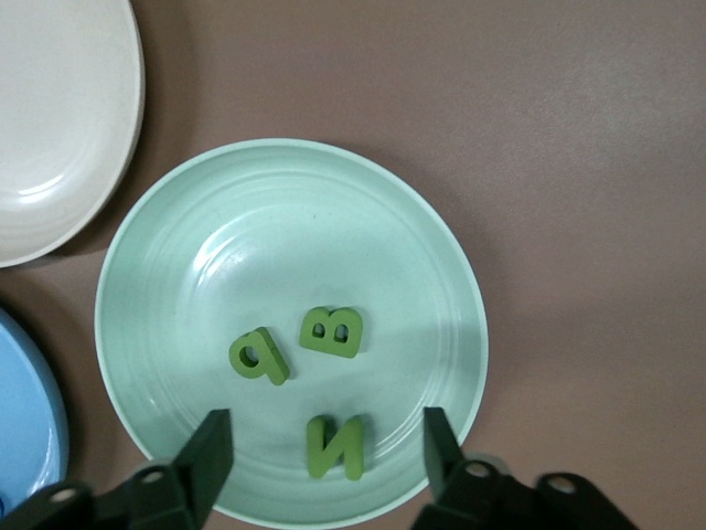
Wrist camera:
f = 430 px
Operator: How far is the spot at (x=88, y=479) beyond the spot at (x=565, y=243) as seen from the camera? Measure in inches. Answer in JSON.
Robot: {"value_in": 2}
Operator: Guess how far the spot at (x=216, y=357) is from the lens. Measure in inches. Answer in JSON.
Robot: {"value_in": 9}
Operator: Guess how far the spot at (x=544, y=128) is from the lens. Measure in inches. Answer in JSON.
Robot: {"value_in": 8}
